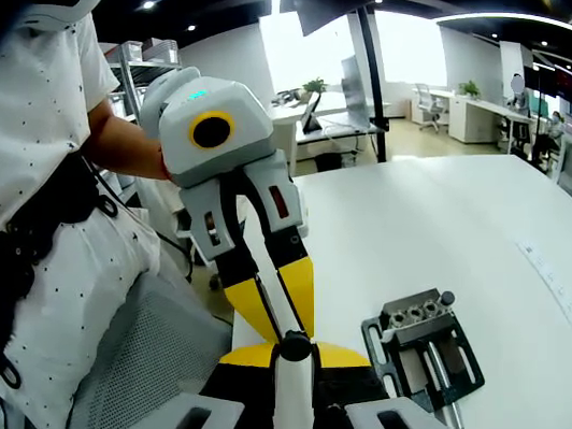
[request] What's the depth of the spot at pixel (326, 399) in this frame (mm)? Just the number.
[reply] 55
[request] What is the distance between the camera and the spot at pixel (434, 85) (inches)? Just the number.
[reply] 134
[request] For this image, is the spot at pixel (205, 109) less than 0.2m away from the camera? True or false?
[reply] true
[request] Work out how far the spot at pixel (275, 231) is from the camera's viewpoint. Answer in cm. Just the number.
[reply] 14
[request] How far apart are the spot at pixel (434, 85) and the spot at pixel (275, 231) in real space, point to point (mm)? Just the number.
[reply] 5223
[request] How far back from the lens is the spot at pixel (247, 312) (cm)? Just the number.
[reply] 13
